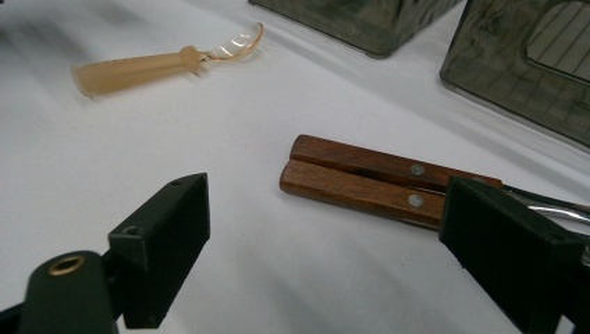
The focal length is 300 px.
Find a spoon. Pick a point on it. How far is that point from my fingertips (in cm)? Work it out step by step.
Where the fingertips would meet: at (318, 184), depth ≈ 11.2 cm
Spoon: at (105, 77), depth ≈ 19.4 cm
Ahead = object depth − fingertip depth = 19.4 − 11.2 = 8.2 cm
Right of the fingertips ≈ -13.1 cm
Down from the fingertips ≈ -6.4 cm
Total distance = √(ahead² + right² + down²) = √(8.2² + (-13.1)² + (-6.4)²) = 16.7 cm
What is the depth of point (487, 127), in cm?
16.4
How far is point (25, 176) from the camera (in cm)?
16.4
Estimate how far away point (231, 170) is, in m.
0.157
